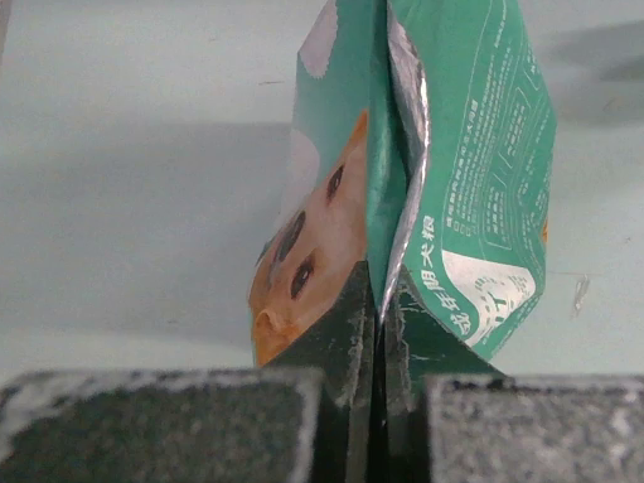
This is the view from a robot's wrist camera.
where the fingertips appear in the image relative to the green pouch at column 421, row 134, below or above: Below.
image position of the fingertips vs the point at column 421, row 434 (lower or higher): Higher.
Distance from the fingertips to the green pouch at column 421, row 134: 4.8 cm.
